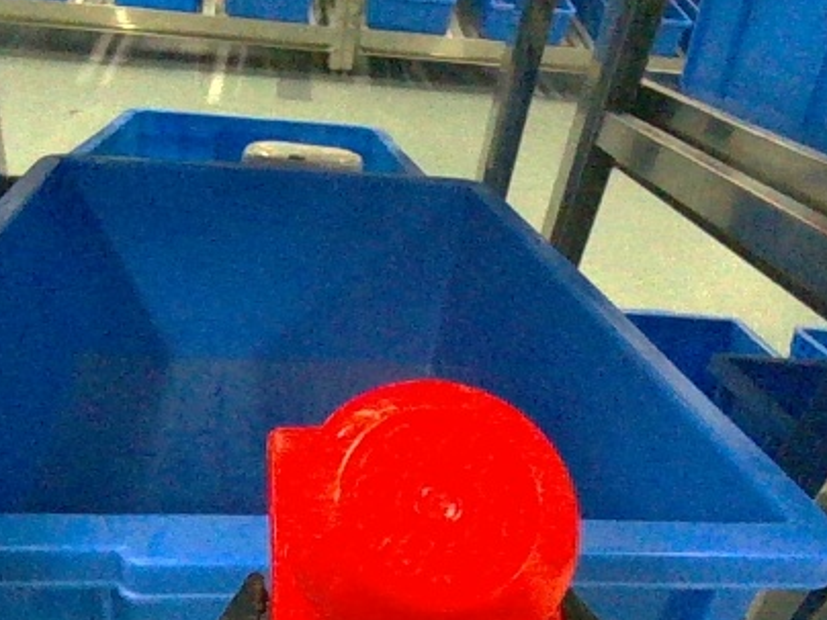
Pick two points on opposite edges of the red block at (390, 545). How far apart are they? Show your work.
True size ≈ 2.9 cm
Opposite edges: (270, 548), (579, 541)
Apparent size = sqrt((579 - 270)^2 + (548 - 541)^2) = 309 px
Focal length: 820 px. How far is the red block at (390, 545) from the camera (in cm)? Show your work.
Distance from the camera = focal length * true size / apparent size = 820 * 2.9 / 309 = 7.7 cm
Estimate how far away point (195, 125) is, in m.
1.04
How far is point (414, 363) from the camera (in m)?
0.74
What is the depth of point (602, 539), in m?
0.26
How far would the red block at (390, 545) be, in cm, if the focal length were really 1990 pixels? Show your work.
Distance from the camera = focal length * true size / apparent size = 1990 * 2.9 / 309 = 18.7 cm
